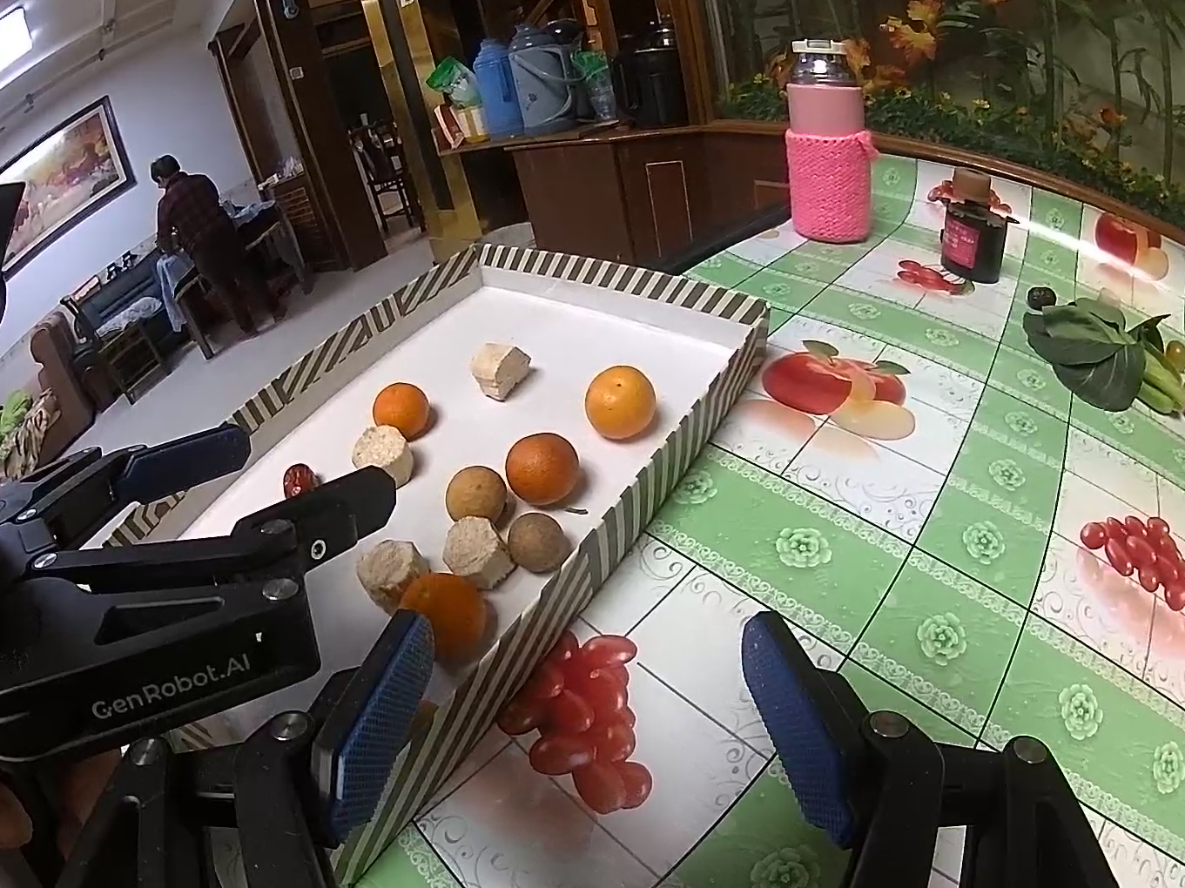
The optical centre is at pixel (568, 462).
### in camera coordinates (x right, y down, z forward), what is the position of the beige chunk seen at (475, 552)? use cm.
(-4.1, 2.8, 19.6)

